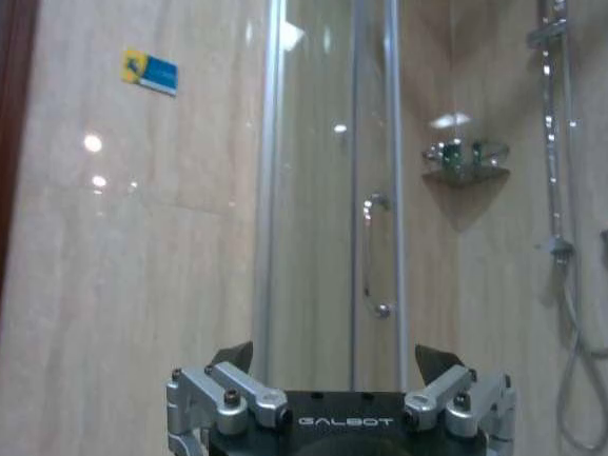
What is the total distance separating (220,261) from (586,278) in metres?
1.066

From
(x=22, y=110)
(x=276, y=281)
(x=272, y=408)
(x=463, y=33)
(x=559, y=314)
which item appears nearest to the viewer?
(x=272, y=408)

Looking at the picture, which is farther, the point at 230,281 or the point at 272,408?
the point at 230,281

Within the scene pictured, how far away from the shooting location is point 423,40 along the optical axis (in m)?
1.409

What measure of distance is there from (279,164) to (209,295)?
1.081 feet

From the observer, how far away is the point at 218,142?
920mm

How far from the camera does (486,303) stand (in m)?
1.240

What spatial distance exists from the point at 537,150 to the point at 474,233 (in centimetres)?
30.6

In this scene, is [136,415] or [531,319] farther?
[531,319]

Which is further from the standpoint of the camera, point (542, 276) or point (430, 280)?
point (430, 280)

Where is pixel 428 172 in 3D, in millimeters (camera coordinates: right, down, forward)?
(485, -163, 1320)

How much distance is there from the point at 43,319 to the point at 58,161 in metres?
0.246

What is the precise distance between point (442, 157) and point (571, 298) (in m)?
0.561

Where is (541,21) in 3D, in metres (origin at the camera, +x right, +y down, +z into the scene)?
(0.827, -0.540, 1.170)

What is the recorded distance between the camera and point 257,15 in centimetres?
102.3

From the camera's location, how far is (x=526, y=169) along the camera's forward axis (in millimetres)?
1177

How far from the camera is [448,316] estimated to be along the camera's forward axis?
1.287 meters

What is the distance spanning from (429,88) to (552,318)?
0.782 m

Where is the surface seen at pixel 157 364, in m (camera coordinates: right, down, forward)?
(-0.333, 0.235, 0.789)

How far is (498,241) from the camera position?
4.038 ft

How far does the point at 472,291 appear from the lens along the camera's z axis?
4.246ft

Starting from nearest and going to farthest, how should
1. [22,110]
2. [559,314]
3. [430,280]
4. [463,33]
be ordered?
[22,110], [559,314], [430,280], [463,33]

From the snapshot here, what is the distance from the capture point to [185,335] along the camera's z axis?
2.712 feet
